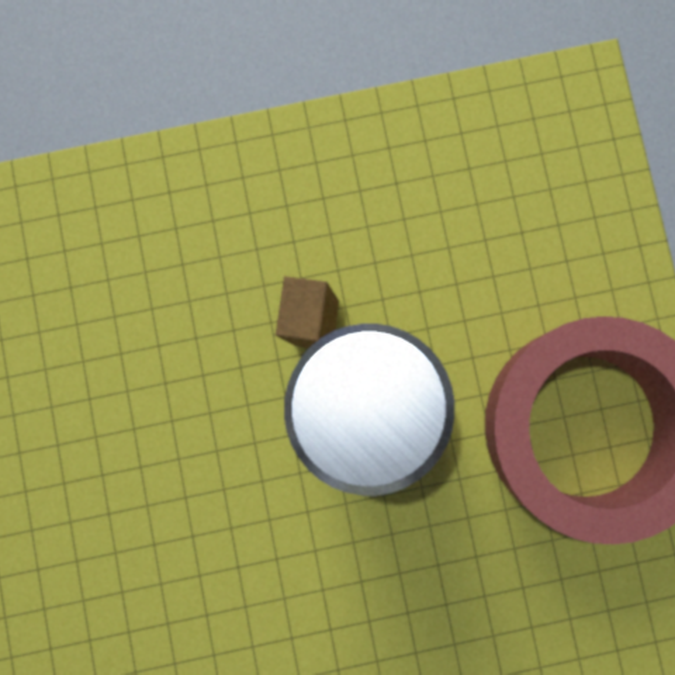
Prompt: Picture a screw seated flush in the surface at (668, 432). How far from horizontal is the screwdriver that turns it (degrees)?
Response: 0

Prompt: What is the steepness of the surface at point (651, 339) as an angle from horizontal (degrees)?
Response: 0

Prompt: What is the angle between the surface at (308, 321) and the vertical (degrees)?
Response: 90

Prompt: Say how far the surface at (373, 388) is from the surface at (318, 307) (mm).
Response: 76

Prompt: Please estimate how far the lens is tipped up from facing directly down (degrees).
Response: 8

